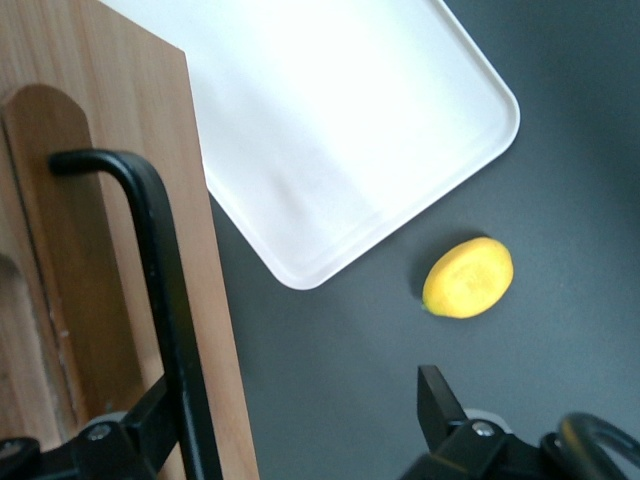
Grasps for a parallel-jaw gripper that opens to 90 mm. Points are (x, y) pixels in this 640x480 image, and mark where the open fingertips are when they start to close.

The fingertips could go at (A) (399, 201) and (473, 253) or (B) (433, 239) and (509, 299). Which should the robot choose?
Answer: B

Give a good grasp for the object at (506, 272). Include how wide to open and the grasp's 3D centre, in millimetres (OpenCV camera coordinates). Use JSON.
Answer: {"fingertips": [[427, 251], [501, 300]], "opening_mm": 82, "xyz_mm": [129, 33, 355]}

